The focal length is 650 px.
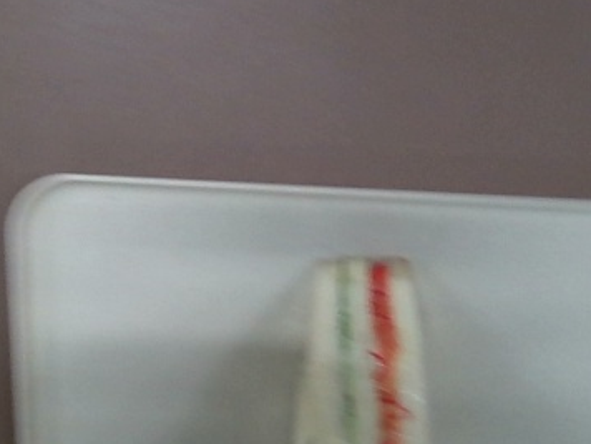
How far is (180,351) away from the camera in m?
0.36

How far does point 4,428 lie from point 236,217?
189 mm

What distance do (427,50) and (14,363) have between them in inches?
11.09

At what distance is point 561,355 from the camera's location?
1.209 feet

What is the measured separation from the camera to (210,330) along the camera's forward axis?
1.165 feet

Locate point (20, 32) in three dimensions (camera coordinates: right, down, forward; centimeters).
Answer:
(-14.0, -9.6, 32.2)

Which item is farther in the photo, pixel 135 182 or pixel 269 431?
pixel 269 431

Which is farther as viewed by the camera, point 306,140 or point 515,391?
point 515,391

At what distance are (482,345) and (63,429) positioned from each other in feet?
0.81

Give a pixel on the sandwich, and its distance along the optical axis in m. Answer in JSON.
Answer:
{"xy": [362, 401], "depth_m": 0.308}

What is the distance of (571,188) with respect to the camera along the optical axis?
0.35m

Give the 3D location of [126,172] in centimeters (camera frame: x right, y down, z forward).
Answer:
(-9.0, -2.6, 33.8)

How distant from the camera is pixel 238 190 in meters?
0.34

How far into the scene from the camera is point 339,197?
0.35 metres

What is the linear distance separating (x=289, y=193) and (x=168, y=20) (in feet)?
0.35

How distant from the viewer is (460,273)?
1.171 feet

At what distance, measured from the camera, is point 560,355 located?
1.209 feet
